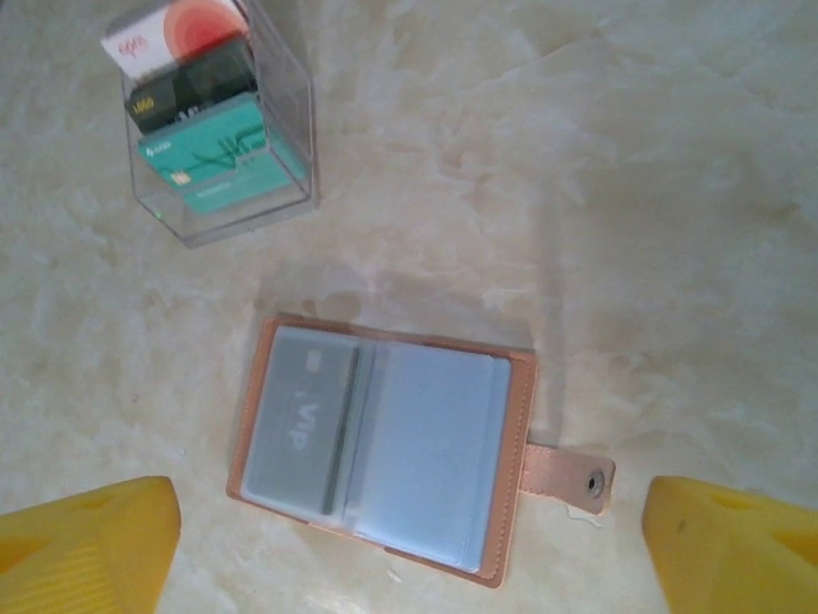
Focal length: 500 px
Along the approach axis, how far is the tan snap strap ahead of the jaws? [cm]
9.3 centimetres.

side-to-side offset of the grey VIP card from fingertips
[cm]
Left by 5.8 centimetres.

How far ahead of your fingertips is the grey VIP card, counting only the way the gripper faces? [cm]
15.0 centimetres.

Forward gap along the approach axis between gripper tips and the card holder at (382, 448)? [cm]
12.5 centimetres.

Where is the tan snap strap left-right relative to the gripper fingers, and how far? [cm]
Right by 6.7 centimetres.

